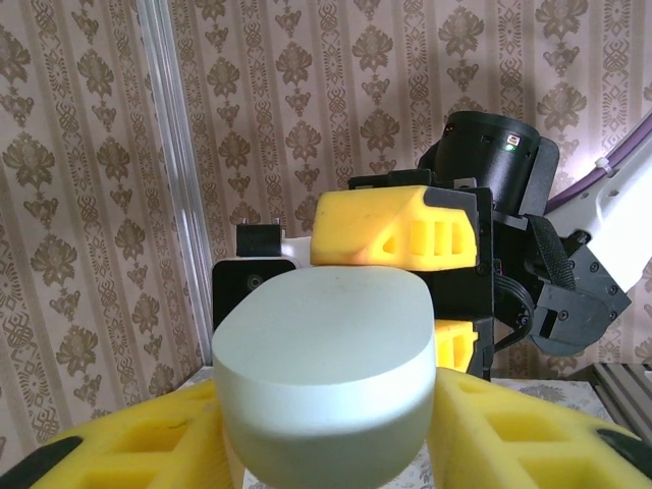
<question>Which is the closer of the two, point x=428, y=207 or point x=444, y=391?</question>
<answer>point x=444, y=391</answer>
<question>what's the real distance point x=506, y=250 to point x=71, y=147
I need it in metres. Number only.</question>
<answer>0.609</answer>
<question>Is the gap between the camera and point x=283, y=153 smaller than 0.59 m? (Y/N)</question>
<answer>N.</answer>
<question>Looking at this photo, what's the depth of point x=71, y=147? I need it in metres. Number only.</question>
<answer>0.579</answer>
